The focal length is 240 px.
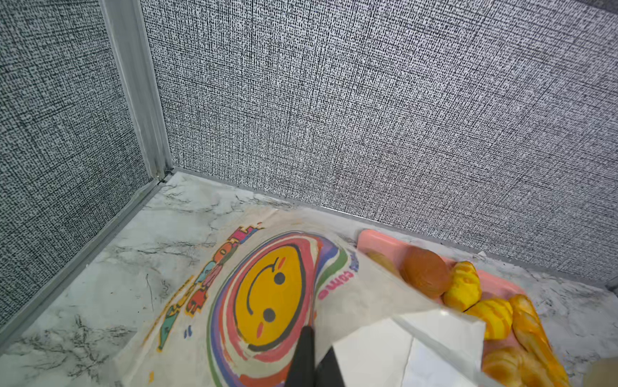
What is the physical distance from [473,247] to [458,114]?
1.132 ft

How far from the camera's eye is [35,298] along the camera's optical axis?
1.197 feet

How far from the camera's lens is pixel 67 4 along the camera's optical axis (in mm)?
338

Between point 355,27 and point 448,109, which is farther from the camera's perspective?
point 448,109

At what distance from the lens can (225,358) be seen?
10.5cm

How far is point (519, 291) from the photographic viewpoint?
0.505m

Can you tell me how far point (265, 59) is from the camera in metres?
0.437

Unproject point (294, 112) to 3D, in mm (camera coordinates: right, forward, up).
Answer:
(-29, 488, 151)

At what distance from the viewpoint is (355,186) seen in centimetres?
56.4

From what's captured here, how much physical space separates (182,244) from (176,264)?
4.0 centimetres

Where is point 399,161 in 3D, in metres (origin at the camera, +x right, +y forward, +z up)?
(0.197, 0.515, 0.063)

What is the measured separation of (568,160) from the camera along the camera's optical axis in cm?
45.9

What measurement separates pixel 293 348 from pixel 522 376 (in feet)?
1.493

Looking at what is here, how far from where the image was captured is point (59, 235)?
392 mm

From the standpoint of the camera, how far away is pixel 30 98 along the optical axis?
319mm

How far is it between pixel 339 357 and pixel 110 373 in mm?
363

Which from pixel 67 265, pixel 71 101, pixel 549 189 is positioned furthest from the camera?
pixel 549 189

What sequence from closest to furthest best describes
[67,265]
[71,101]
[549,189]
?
[71,101], [67,265], [549,189]

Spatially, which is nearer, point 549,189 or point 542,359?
point 542,359

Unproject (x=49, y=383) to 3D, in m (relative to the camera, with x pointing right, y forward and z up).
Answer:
(-0.301, 0.269, -0.205)

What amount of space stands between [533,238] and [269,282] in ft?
2.382

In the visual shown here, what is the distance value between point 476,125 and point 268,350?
517 mm

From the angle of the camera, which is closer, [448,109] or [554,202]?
[448,109]
